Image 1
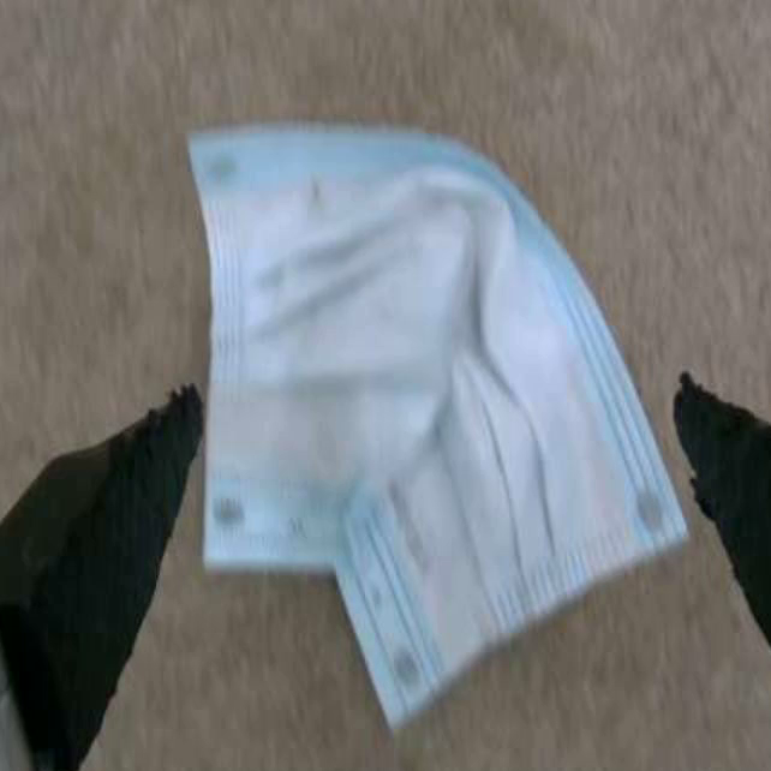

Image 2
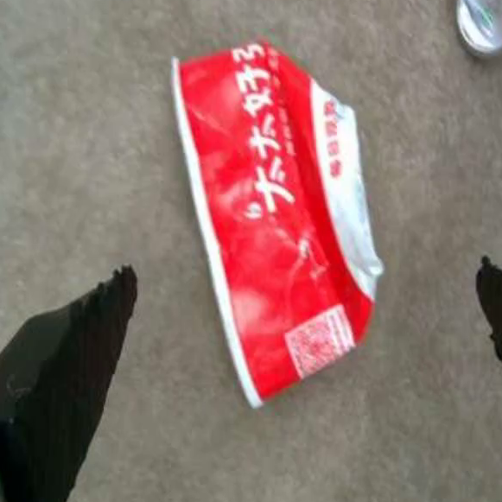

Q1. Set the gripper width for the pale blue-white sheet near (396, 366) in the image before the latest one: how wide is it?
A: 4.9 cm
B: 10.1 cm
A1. B

